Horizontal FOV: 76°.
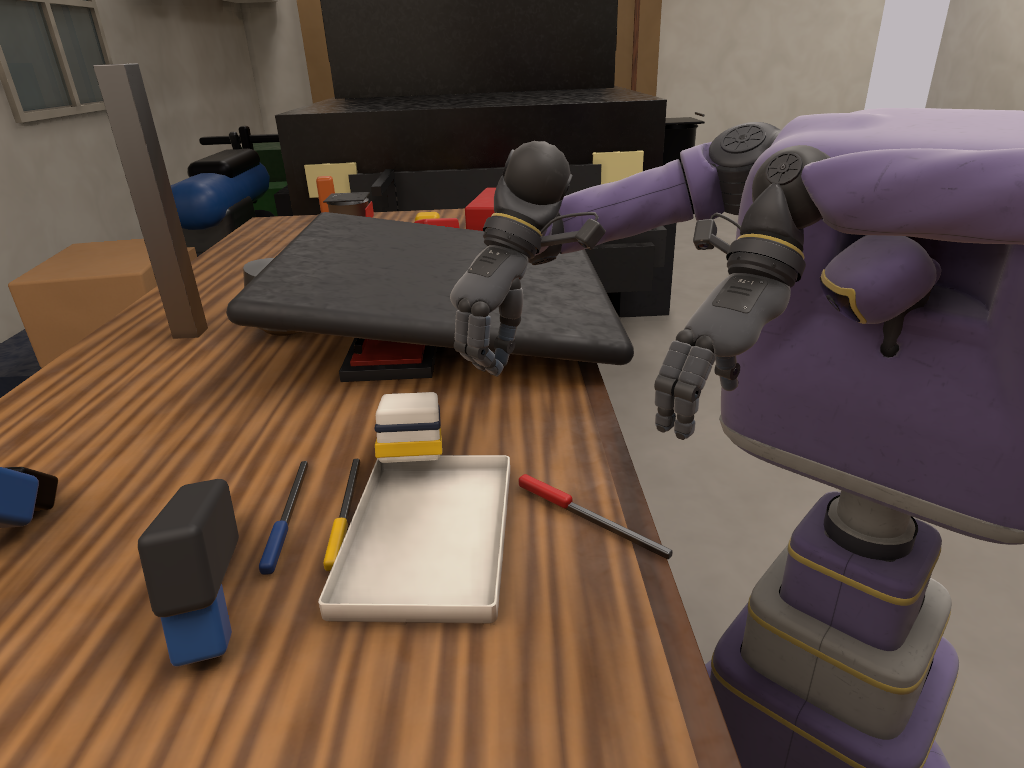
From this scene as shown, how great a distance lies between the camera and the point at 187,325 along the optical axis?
150.2 cm

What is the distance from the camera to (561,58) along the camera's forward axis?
391.3 centimetres

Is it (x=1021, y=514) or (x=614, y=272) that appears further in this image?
(x=614, y=272)

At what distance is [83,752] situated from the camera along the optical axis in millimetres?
610

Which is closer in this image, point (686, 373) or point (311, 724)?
point (686, 373)

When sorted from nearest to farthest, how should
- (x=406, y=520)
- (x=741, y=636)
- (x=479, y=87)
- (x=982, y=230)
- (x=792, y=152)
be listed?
(x=982, y=230), (x=792, y=152), (x=406, y=520), (x=741, y=636), (x=479, y=87)

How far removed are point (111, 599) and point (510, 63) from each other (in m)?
3.841

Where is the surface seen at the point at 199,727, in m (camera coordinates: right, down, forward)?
(-0.300, 0.330, 0.629)

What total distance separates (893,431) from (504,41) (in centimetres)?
375.0

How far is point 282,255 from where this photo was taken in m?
1.391

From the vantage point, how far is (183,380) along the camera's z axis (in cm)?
131.5

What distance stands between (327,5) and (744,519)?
11.647ft

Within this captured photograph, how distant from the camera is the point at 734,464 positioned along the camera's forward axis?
8.262 ft

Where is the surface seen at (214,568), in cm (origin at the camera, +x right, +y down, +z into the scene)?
(-30.9, 19.1, 68.0)

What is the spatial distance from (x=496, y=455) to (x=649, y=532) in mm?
254

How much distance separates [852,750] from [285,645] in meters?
0.874

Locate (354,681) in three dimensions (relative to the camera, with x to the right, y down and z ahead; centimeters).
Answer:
(-16.1, 30.4, 66.9)

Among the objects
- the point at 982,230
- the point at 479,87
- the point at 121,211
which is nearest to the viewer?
the point at 982,230

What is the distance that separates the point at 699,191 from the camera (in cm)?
90.7

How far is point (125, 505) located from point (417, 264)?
0.759 meters

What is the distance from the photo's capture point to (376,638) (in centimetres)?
71.7

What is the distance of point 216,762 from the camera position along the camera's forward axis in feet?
1.957

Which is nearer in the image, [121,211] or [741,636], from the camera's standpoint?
[741,636]
